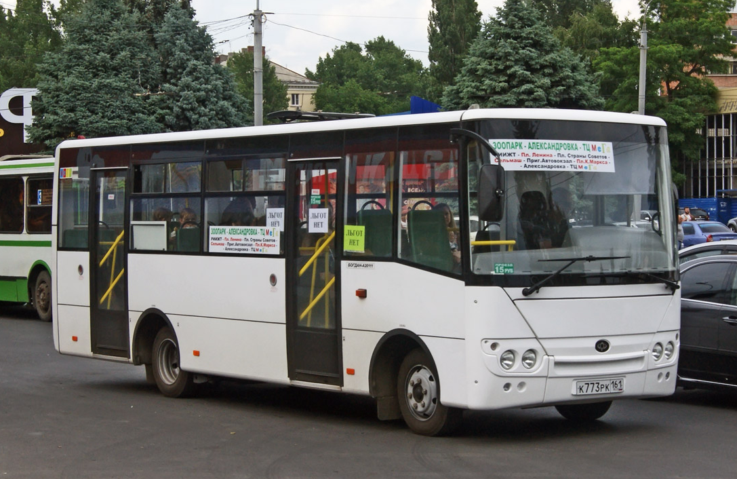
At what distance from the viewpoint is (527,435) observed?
363 inches

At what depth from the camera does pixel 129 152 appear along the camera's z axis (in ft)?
41.1

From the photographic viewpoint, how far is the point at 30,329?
65.6 ft

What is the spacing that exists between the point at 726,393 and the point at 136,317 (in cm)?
617

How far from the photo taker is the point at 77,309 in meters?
13.1

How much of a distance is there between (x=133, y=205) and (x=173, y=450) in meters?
4.30

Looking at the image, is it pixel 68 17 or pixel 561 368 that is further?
pixel 68 17

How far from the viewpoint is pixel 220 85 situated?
1680 inches

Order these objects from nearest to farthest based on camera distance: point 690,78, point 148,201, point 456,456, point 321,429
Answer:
point 456,456 → point 321,429 → point 148,201 → point 690,78

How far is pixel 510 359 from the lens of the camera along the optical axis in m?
8.38

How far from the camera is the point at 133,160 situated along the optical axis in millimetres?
12442

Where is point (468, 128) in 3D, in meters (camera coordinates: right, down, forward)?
(0.76, -0.85, 8.57)

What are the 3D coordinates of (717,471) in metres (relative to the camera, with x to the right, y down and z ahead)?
(2.36, 1.57, 7.61)

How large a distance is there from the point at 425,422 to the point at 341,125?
2690mm

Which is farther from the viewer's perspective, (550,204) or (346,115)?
(346,115)

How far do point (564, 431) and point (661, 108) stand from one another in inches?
2242

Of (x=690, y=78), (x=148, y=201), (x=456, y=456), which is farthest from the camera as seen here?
(x=690, y=78)

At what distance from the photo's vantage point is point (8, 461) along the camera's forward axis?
836 cm

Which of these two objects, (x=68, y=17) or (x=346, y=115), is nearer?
(x=346, y=115)

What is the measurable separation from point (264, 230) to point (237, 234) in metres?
0.43

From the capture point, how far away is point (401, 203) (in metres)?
9.10

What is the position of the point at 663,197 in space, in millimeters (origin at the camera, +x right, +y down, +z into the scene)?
(2404, -340, 9151)

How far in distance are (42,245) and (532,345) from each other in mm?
15033
